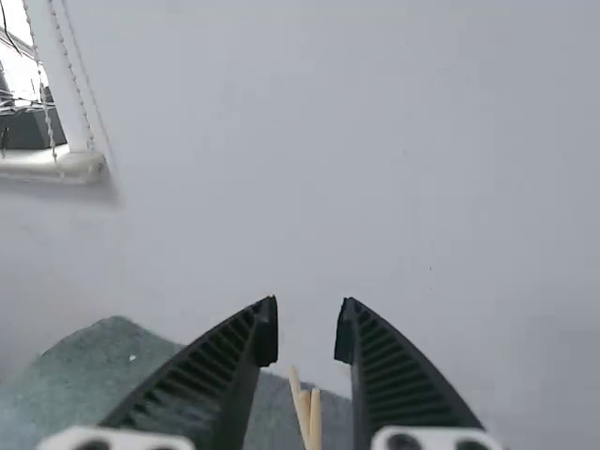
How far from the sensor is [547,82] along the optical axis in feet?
0.81

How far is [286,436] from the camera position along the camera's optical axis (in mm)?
427

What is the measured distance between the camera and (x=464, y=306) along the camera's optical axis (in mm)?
351

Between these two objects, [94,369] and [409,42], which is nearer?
[409,42]

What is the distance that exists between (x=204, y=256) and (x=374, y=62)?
0.28 meters

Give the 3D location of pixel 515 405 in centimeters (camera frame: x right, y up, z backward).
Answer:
(18.6, -16.3, -38.3)

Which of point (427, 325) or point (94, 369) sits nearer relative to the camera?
point (427, 325)

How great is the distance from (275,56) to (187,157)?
142 millimetres

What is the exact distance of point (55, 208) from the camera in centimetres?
55.7

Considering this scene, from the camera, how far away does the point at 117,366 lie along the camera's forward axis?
541 mm

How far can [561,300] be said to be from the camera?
30.9 cm

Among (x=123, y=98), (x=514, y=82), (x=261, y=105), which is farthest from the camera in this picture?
(x=123, y=98)

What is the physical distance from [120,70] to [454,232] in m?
0.33

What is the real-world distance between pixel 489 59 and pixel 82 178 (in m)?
0.40

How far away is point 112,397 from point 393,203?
402 millimetres

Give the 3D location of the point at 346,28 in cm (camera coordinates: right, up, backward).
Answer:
(2.5, 13.3, -28.6)

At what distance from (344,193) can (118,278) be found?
0.38 meters

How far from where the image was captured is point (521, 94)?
0.26 meters

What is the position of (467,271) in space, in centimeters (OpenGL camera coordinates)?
(12.5, -3.6, -33.4)

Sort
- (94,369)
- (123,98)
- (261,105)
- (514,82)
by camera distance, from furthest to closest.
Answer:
(94,369) > (123,98) > (261,105) > (514,82)

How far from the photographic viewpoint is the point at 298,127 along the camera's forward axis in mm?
338

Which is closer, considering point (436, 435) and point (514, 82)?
point (436, 435)

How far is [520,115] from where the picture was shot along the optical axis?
10.33 inches
